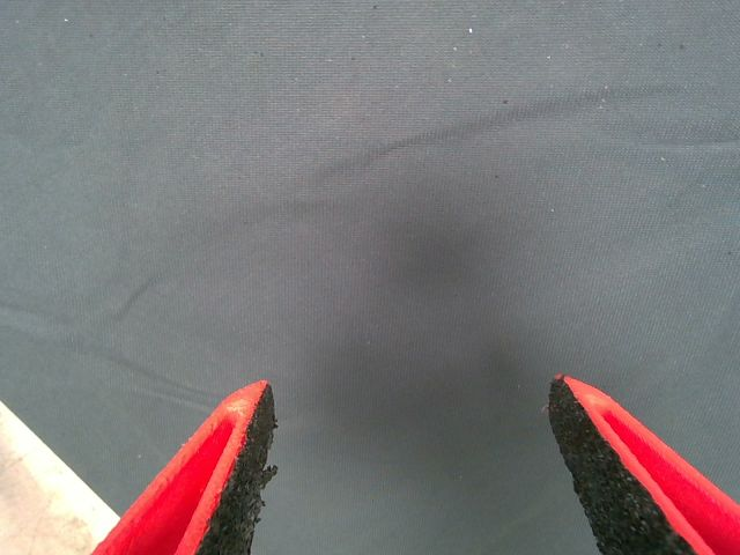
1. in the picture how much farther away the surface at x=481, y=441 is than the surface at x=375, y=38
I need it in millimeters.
50 mm
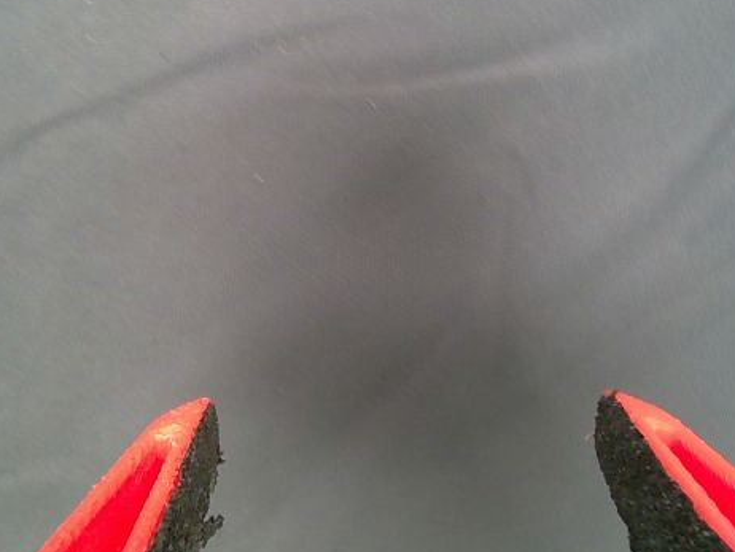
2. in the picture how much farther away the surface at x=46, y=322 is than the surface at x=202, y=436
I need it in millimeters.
93 mm
